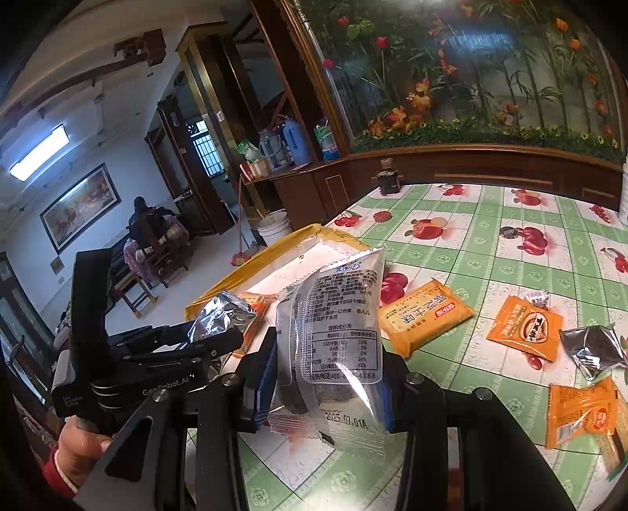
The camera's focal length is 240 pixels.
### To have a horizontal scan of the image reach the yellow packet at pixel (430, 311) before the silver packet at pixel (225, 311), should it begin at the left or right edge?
right

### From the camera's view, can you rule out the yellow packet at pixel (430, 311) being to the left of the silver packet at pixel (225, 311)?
yes

